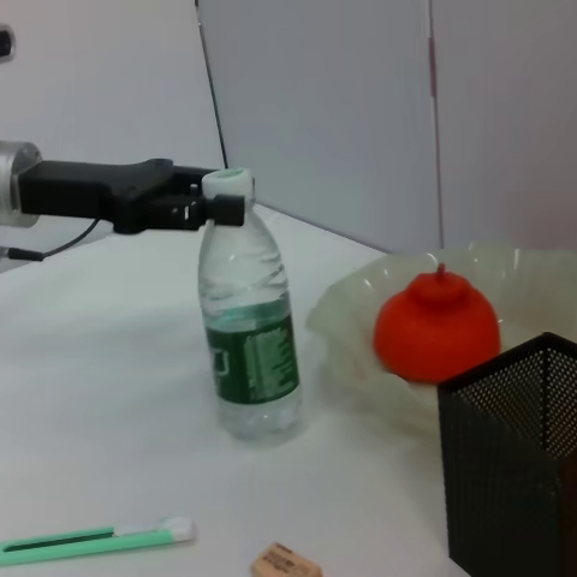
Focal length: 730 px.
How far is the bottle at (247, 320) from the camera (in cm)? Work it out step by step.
Physical size ≈ 17.9 cm
Endpoints: (226, 170), (264, 436)
Size in pixels = √((264 - 226)² + (436 - 170)²) = 269 px
Distance = focal length × physical size / size in pixels = 730 × 17.9 / 269 = 48.6 cm
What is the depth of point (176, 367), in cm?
61.9
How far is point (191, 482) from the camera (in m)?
0.480
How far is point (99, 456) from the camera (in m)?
0.525
